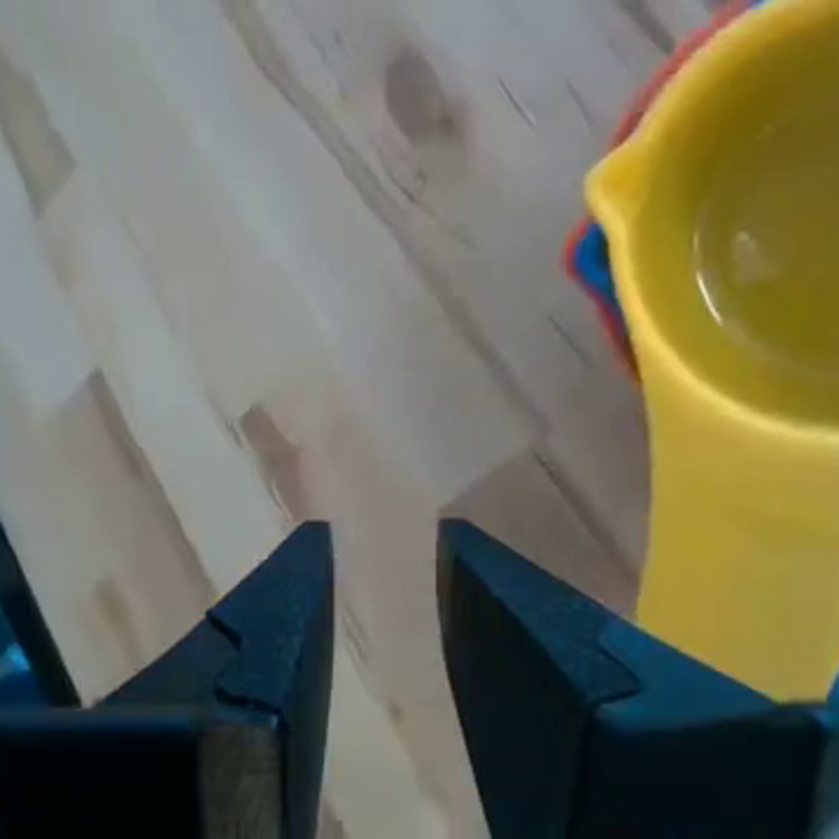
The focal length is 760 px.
(1) Sliding the pouring lip located at (618, 182) straight sideways in the image until it meets the glossy round yellow cup located at (821, 196), which direction would it travel: left or right?
Solution: right
(2) Between the claim that the pouring lip located at (618, 182) is further left than the glossy round yellow cup located at (821, 196) and the claim that the glossy round yellow cup located at (821, 196) is further left than the pouring lip located at (618, 182), which is correct, the first claim or the second claim?
Solution: the first claim
